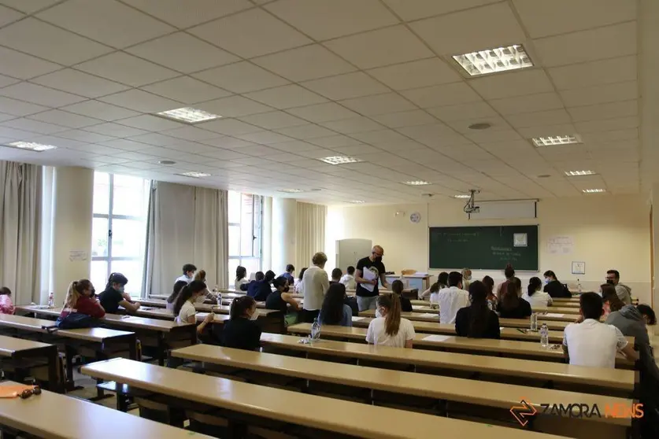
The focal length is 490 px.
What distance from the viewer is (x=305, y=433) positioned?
2.74 metres

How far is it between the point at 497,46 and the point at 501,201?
10324 millimetres

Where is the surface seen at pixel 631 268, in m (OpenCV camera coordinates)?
(7.28, 1.19, 11.75)

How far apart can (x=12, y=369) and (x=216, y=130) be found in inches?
126

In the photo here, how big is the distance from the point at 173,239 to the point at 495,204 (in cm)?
828

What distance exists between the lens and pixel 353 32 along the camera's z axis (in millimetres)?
3154

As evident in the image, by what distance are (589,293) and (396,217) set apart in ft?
37.6

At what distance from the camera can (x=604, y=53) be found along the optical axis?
3.42 metres

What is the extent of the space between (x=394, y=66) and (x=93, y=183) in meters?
6.78

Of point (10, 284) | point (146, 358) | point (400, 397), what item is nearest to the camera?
point (400, 397)

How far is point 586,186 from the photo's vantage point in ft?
33.6

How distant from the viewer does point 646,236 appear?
11633mm

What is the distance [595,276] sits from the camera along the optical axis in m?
12.1

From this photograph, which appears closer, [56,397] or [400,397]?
[56,397]

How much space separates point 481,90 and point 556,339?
2.35m

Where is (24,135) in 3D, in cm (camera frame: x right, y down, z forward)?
(-378, -104, 604)

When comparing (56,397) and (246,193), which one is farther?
(246,193)

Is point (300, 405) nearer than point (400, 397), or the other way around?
point (300, 405)

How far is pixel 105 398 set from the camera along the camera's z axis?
15.9 feet

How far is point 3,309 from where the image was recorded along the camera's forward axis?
6.32 meters

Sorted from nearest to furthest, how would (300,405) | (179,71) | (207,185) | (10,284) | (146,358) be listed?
(300,405)
(179,71)
(146,358)
(10,284)
(207,185)

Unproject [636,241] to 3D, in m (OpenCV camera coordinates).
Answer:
(7.39, 0.52, 11.73)

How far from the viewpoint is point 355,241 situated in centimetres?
1541
